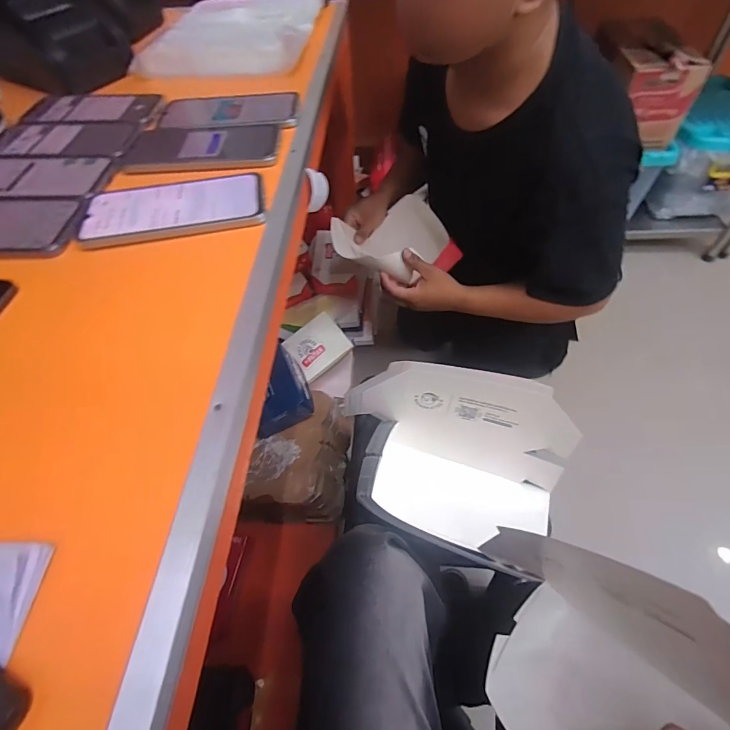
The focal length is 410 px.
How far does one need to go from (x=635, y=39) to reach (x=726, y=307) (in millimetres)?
991

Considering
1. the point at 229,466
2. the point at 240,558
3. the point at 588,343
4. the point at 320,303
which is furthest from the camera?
the point at 588,343

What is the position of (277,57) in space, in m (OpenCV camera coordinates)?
(-0.125, -0.440, 0.588)

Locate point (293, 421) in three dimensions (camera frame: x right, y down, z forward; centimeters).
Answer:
(-14.5, 11.4, 83.4)

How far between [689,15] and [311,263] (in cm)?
170.3

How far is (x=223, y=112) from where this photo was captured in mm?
506

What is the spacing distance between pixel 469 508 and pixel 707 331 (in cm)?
148.7

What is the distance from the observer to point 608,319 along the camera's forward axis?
158.3 centimetres

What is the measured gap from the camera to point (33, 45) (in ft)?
1.816

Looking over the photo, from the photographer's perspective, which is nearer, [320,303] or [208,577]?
[208,577]

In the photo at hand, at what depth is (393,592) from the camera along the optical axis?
0.347m

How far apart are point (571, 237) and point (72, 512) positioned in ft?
2.064

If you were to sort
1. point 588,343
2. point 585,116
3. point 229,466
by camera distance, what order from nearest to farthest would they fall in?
point 229,466 < point 585,116 < point 588,343

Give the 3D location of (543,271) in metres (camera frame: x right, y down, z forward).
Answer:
(0.275, -0.144, 0.632)

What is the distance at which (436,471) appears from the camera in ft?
2.037

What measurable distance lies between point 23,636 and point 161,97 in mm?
600

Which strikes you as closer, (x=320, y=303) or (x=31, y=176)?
(x=31, y=176)

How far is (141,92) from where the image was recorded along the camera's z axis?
55.3 centimetres

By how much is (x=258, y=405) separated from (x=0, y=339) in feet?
0.676

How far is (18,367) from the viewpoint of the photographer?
0.318 m

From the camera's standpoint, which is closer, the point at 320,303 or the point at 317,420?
the point at 317,420

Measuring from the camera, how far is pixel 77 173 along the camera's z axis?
43.4cm

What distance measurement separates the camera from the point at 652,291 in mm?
1564
